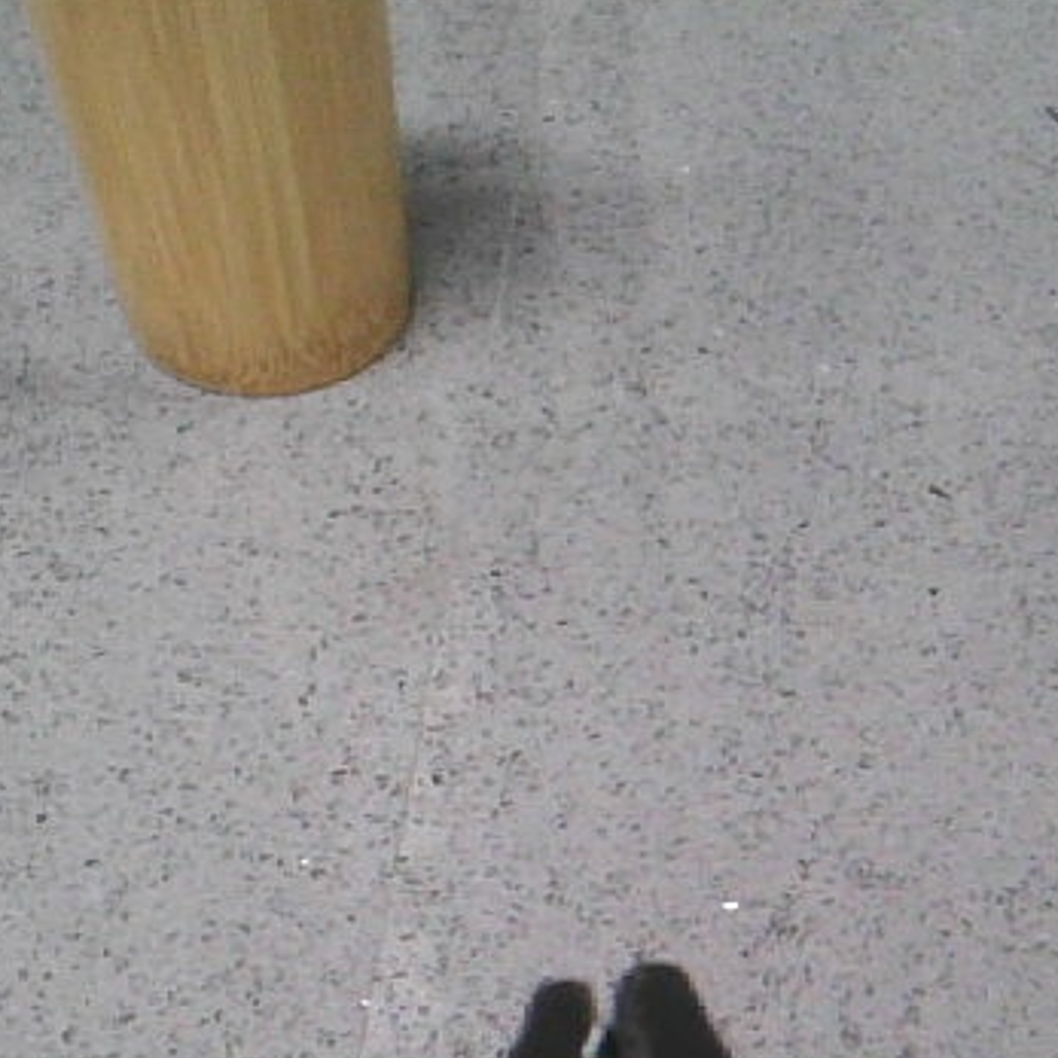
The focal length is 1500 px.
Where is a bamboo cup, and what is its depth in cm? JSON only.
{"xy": [227, 105], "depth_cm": 32.5}
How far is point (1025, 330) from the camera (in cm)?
42.9
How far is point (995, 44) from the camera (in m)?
0.51
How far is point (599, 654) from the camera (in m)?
0.36
